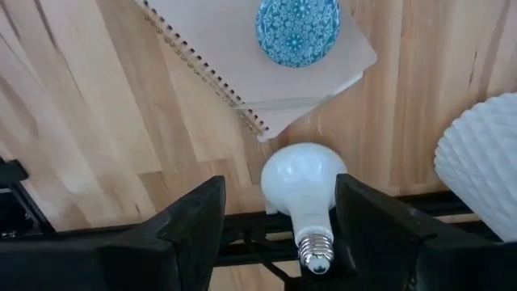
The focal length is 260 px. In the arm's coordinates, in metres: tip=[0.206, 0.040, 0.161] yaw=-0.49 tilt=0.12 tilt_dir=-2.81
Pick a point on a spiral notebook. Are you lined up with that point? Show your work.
Spiral notebook: pixel (241, 48)
Spot straight below the gripper: (280, 91)
Offset right in the image: about -0.037 m
Offset up in the image: about 0.039 m
Image right, in the arm's axes = (cos(yaw), sin(yaw)) = (cos(-0.49), sin(-0.49)) = (0.882, -0.471)
Image up, in the arm's axes = (-sin(yaw), cos(yaw)) = (0.471, 0.882)
Move = offset right * image right + offset up * image up = -0.037 * (0.882, -0.471) + 0.039 * (0.471, 0.882) = (-0.014, 0.052) m
Target = tip + move = (0.206, 0.040) + (-0.014, 0.052) = (0.192, 0.092) m
Length of the move = sqrt((-0.014)^2 + 0.052^2) = 0.054 m
Lined up (within 0.02 m)? 0.054 >= 0.02, so no
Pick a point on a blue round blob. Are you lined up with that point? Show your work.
Blue round blob: pixel (299, 29)
Spot straight below the gripper: (280, 91)
Offset right in the image: about 0.010 m
Offset up in the image: about 0.058 m
Image right, in the arm's axes = (cos(yaw), sin(yaw)) = (cos(-0.49), sin(-0.49)) = (0.882, -0.471)
Image up, in the arm's axes = (-sin(yaw), cos(yaw)) = (0.471, 0.882)
Move = offset right * image right + offset up * image up = 0.010 * (0.882, -0.471) + 0.058 * (0.471, 0.882) = (0.036, 0.046) m
Target = tip + move = (0.206, 0.040) + (0.036, 0.046) = (0.242, 0.086) m
Length of the move = sqrt(0.036^2 + 0.046^2) = 0.058 m
Lined up (within 0.02 m)? 0.058 >= 0.02, so no
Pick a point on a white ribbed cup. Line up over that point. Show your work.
White ribbed cup: pixel (485, 162)
Spot straight below the gripper: (280, 91)
Offset right in the image: about 0.176 m
Offset up in the image: about -0.047 m
Image right, in the arm's axes = (cos(yaw), sin(yaw)) = (cos(-0.49), sin(-0.49)) = (0.882, -0.471)
Image up, in the arm's axes = (-sin(yaw), cos(yaw)) = (0.471, 0.882)
Move = offset right * image right + offset up * image up = 0.176 * (0.882, -0.471) + (-0.047) * (0.471, 0.882) = (0.133, -0.124) m
Target = tip + move = (0.206, 0.040) + (0.133, -0.124) = (0.339, -0.084) m
Length of the move = sqrt(0.133^2 + (-0.124)^2) = 0.182 m
Already lined up (within 0.02 m)? 0.182 >= 0.02, so no
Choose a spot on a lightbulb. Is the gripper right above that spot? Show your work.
Lightbulb: pixel (301, 187)
Spot straight below the gripper: (280, 91)
Offset right in the image: about 0.023 m
Offset up in the image: about -0.085 m
Image right, in the arm's axes = (cos(yaw), sin(yaw)) = (cos(-0.49), sin(-0.49)) = (0.882, -0.471)
Image up, in the arm's axes = (-sin(yaw), cos(yaw)) = (0.471, 0.882)
Move = offset right * image right + offset up * image up = 0.023 * (0.882, -0.471) + (-0.085) * (0.471, 0.882) = (-0.020, -0.086) m
Target = tip + move = (0.206, 0.040) + (-0.020, -0.086) = (0.186, -0.046) m
Length of the move = sqrt((-0.020)^2 + (-0.086)^2) = 0.088 m
Lined up (within 0.02 m)? 0.088 >= 0.02, so no
